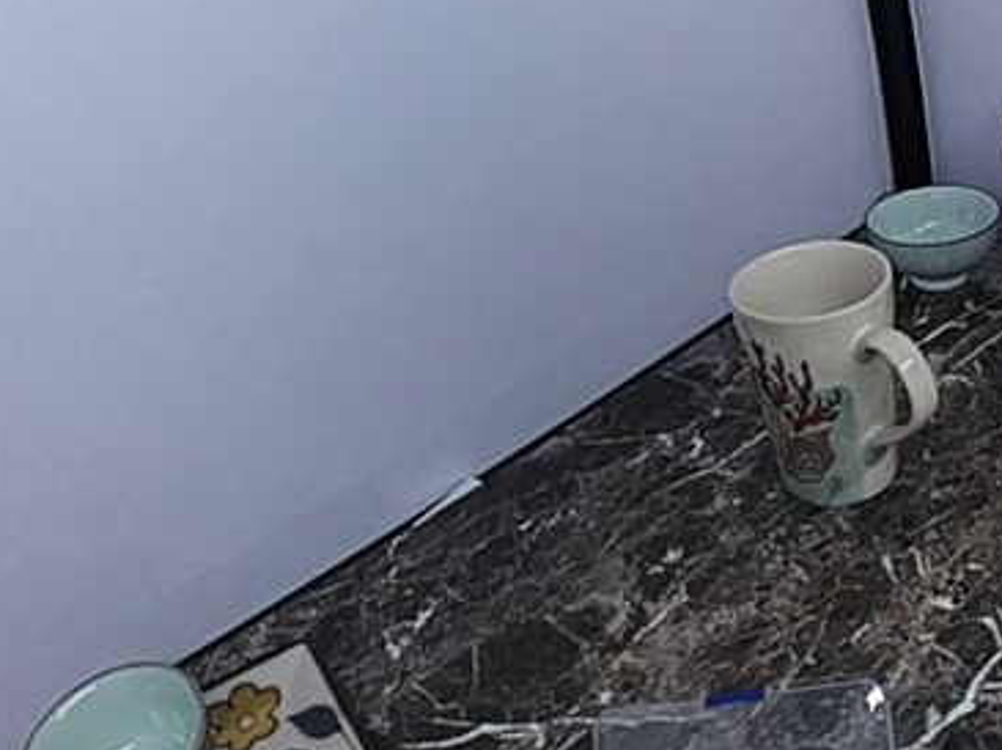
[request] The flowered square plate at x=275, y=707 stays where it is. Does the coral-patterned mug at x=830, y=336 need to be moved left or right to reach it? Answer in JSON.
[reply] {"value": "left"}
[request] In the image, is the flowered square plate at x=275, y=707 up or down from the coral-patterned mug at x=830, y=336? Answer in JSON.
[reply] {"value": "down"}
